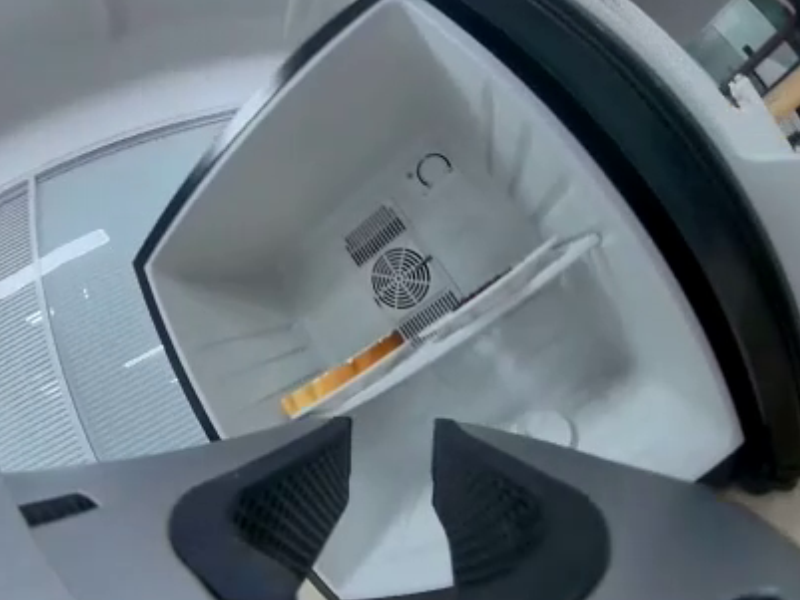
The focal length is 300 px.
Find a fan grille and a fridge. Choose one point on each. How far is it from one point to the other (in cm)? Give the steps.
Fan grille: pixel (400, 274), depth ≈ 39.8 cm
Fridge: pixel (487, 202), depth ≈ 37.0 cm
Gap across the image ≈ 14.4 cm
Depth gap = 39.8 − 37.0 = 2.8 cm
Total distance = √(gap across the image² + depth gap²) = √(14.4² + 2.8²) = 14.7 cm
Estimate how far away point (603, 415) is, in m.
0.259
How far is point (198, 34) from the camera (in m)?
1.550
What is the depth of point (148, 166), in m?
1.093
